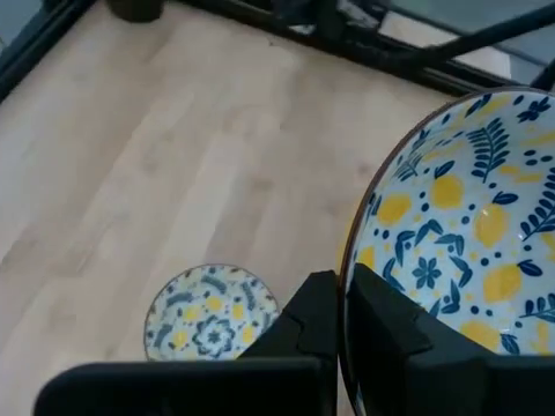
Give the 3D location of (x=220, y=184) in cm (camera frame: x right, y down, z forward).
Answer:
(-7.3, -3.0, 48.8)

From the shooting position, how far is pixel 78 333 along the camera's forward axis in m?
0.38

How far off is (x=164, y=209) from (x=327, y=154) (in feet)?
0.79

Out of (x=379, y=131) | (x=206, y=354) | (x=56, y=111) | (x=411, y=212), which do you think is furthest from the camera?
(x=379, y=131)

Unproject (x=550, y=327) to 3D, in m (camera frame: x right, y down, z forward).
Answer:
(0.107, 0.047, 0.138)

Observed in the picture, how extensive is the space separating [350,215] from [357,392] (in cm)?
42.4

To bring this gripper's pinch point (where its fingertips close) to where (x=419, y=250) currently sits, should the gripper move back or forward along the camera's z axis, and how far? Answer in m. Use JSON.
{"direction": "forward", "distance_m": 0.032}

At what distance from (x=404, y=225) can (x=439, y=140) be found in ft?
0.11

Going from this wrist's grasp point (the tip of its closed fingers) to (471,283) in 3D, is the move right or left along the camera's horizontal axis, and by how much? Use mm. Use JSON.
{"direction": "right", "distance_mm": 61}

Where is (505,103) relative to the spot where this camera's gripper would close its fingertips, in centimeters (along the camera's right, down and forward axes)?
(5.7, -5.4, 0.8)

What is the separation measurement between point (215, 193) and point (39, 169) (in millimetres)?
200

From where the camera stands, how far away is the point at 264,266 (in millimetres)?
441

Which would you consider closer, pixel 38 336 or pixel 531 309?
pixel 531 309

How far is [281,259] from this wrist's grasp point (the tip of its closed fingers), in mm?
343

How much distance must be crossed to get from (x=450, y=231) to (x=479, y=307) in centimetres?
3.3

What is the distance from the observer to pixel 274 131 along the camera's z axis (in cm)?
55.0

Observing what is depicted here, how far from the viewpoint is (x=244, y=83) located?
1.917 ft

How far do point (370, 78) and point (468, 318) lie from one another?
1.896 feet

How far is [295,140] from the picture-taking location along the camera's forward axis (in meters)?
0.55

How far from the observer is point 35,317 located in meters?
0.38

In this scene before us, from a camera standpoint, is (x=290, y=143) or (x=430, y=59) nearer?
(x=290, y=143)

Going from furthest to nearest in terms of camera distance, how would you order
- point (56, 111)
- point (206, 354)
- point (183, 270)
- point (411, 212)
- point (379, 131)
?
point (379, 131), point (56, 111), point (183, 270), point (206, 354), point (411, 212)

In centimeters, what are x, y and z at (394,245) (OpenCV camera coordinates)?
(4.3, 1.4, 13.6)

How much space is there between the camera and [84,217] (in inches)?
16.93

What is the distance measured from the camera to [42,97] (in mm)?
505

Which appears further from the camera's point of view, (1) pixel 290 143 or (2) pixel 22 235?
(1) pixel 290 143

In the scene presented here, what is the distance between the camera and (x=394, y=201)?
13.2cm
